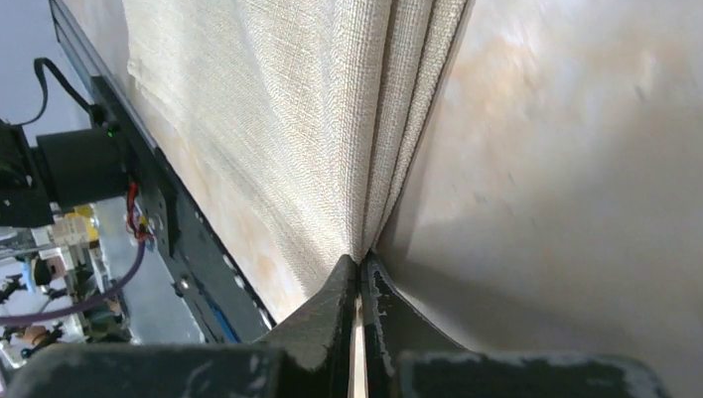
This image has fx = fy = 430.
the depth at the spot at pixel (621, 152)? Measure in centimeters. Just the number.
7.7

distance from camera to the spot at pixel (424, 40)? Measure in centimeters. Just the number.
10.5

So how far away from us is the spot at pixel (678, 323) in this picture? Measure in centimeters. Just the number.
7.7

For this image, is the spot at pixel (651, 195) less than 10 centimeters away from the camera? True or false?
True

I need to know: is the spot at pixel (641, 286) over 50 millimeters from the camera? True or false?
True

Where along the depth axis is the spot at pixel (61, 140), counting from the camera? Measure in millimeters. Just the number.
352

